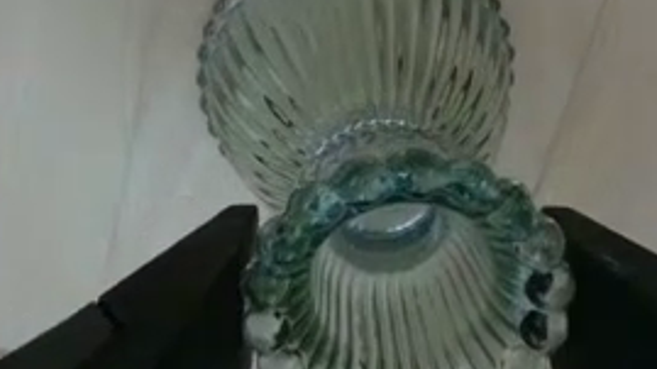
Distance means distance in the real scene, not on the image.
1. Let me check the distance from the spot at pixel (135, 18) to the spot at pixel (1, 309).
3.2 in
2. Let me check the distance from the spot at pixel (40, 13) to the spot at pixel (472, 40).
3.6 in
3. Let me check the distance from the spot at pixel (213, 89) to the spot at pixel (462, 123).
2.0 in
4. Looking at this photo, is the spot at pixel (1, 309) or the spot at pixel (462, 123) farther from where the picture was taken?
the spot at pixel (1, 309)
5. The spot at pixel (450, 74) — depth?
5.7 in
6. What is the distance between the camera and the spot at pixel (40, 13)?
6.5 in
